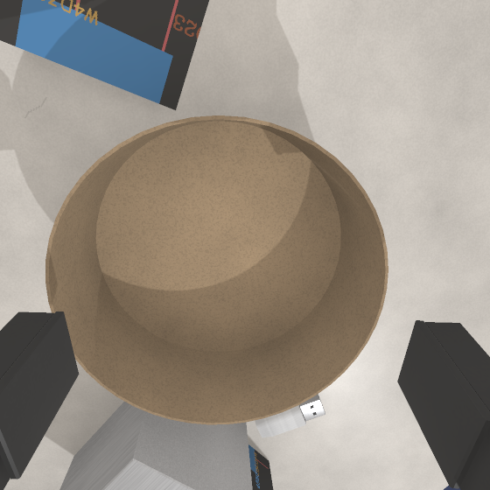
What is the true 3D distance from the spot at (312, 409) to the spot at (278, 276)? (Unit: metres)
0.08
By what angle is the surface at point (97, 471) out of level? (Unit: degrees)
90
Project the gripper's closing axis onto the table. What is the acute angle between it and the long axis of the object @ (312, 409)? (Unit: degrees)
22
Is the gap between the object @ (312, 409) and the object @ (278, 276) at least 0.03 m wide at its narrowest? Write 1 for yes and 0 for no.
1
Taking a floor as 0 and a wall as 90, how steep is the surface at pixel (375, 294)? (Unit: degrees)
89
